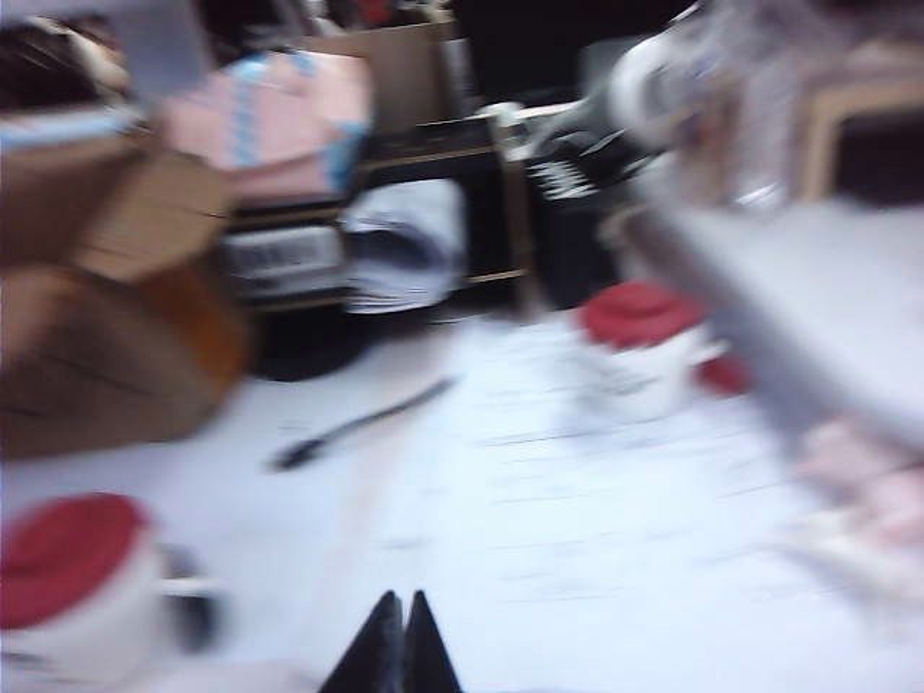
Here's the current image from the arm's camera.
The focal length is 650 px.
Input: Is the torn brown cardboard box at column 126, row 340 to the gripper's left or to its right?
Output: left
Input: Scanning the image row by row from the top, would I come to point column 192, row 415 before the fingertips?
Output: yes
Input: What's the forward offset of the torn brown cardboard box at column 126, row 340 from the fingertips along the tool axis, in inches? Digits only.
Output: 9.5
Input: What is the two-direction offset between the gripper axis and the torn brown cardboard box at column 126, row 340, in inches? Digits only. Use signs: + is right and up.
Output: -7.2, -4.1
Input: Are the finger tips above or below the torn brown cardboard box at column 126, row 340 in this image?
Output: below
